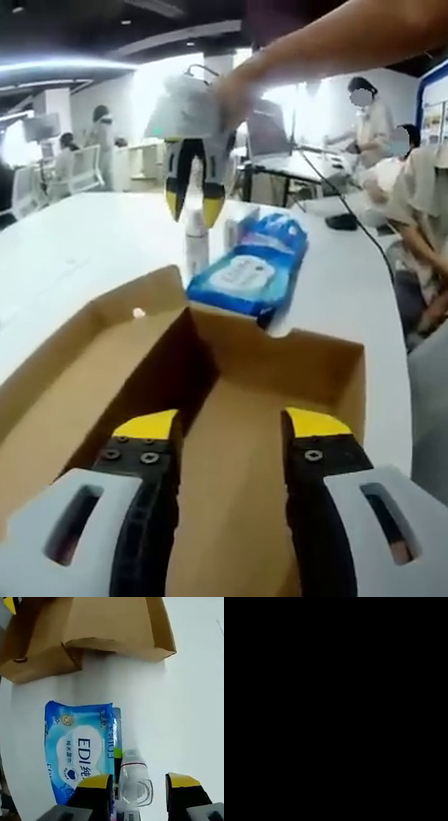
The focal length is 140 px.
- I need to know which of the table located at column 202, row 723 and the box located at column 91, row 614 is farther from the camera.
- The table.
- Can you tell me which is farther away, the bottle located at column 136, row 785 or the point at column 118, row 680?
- The point at column 118, row 680.
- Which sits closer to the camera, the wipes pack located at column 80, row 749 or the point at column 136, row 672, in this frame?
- The wipes pack located at column 80, row 749.
